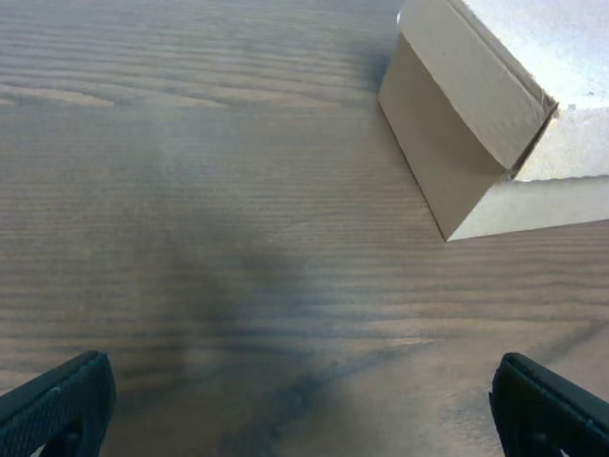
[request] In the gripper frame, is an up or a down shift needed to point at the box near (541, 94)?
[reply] up
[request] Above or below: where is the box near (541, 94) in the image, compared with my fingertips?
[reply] above
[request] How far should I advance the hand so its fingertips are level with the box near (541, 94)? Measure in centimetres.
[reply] roughly 10.8 centimetres
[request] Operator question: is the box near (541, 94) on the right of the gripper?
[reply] yes
